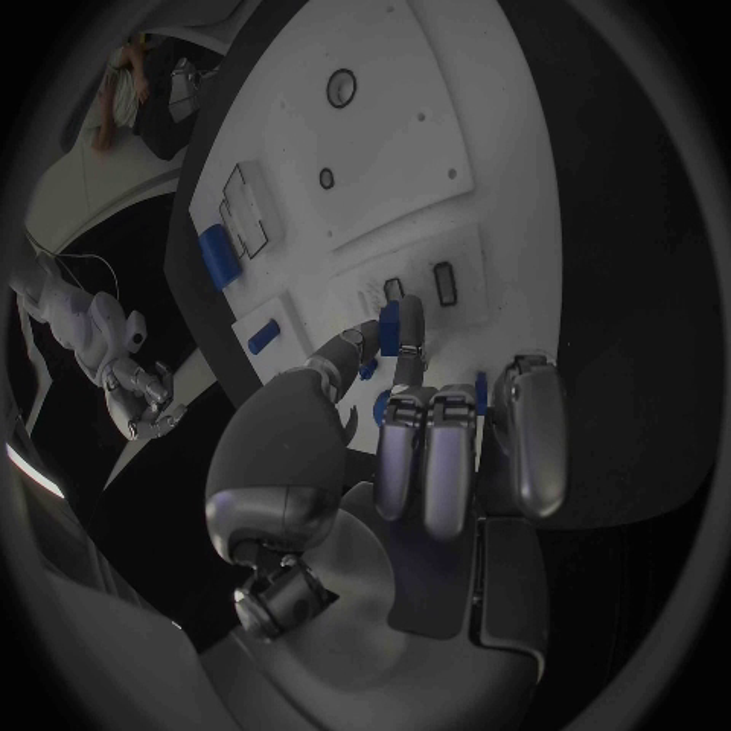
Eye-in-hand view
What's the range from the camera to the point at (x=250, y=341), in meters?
0.198m
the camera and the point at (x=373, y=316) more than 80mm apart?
yes
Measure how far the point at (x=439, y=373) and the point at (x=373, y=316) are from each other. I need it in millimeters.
69mm
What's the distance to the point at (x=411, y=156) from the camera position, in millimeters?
92mm
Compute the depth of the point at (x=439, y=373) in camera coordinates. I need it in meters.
0.173m
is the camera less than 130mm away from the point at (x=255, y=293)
no
